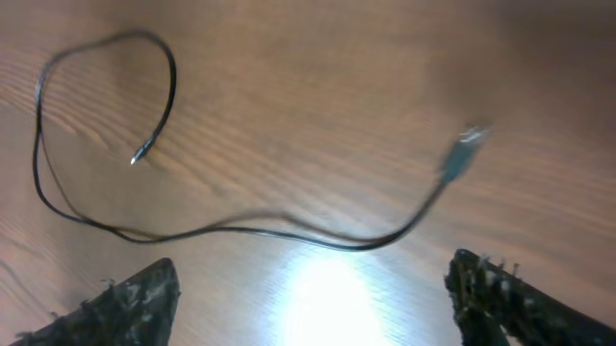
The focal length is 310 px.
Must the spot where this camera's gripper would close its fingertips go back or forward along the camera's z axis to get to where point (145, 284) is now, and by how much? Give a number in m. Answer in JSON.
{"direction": "back", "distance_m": 0.017}

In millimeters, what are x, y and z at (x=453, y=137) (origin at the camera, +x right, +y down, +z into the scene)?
(108, -25, 226)

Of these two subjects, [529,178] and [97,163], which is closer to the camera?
[529,178]

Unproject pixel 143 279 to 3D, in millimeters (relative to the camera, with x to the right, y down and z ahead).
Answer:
(-40, 27, 78)

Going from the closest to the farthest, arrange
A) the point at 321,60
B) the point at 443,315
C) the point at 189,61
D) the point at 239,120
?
the point at 443,315, the point at 321,60, the point at 239,120, the point at 189,61

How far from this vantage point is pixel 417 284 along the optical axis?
0.238 m

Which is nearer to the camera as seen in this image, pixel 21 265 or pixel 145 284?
pixel 145 284

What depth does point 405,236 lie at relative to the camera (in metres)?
0.241

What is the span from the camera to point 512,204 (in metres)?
0.213

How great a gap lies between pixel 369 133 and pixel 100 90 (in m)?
0.330

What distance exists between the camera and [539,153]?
0.677ft

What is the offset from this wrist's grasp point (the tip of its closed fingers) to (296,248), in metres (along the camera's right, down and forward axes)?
(-0.007, 0.033, 0.182)

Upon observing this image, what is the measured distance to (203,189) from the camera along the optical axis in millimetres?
316

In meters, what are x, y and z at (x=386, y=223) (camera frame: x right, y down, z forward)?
(0.064, 0.041, 0.246)

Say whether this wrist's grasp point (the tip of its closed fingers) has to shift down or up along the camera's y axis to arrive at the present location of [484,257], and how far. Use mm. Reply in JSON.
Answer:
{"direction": "down", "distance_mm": 26}

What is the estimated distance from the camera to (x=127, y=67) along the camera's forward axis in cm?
35.5

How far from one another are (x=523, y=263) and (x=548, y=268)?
0.047ft

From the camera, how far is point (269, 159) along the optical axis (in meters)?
0.286

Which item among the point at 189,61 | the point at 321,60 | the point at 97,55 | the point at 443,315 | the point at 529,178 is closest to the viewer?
the point at 529,178

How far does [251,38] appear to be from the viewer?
29.0cm

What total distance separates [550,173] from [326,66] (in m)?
0.179

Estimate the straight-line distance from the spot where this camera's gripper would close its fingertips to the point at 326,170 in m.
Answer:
0.174

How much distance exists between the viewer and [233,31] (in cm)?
29.8

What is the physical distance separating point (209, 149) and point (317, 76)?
130 mm

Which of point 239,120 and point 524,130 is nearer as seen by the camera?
point 524,130

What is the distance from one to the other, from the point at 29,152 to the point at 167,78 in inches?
10.75

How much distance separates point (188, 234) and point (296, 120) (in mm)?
167
